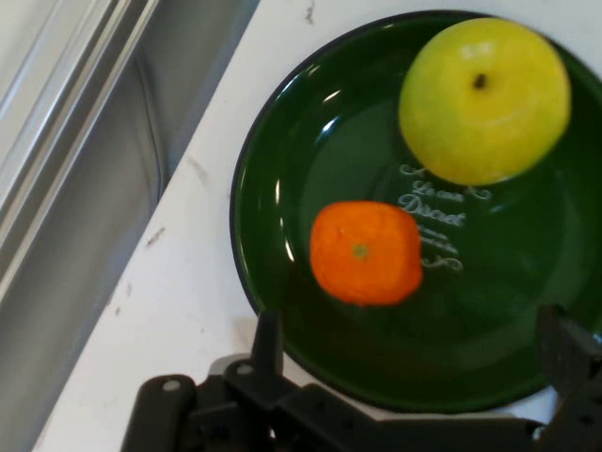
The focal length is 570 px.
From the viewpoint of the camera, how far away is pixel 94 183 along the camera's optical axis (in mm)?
613

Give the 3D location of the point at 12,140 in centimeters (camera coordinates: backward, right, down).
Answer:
(-44.8, -22.5, -6.6)

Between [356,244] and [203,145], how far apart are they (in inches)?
5.79

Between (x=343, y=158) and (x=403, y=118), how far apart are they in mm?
64

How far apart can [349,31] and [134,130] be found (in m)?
0.337

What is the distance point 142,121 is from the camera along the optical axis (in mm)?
639

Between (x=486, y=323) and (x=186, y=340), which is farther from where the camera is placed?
(x=186, y=340)

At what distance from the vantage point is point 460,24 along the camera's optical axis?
290 mm

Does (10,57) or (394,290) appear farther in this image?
(10,57)

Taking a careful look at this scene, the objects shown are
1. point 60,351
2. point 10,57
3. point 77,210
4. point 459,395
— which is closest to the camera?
point 459,395

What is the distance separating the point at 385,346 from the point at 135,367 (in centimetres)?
16.5

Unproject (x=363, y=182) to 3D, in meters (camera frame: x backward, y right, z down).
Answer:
(-0.352, 0.038, -0.027)

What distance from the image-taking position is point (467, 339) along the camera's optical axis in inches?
12.53

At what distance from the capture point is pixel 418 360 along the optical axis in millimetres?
319

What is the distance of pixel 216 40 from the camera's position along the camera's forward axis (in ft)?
2.235

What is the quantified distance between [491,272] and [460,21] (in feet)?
0.475

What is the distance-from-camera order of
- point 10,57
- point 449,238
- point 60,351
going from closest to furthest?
point 449,238, point 10,57, point 60,351

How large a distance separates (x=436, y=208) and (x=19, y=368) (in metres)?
0.518

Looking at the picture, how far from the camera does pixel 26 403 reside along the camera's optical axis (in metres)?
0.674

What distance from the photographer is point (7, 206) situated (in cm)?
44.4

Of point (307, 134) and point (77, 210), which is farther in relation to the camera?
point (77, 210)

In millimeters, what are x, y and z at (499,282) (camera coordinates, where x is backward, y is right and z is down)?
(-320, 110, 32)

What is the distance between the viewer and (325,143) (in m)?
0.360
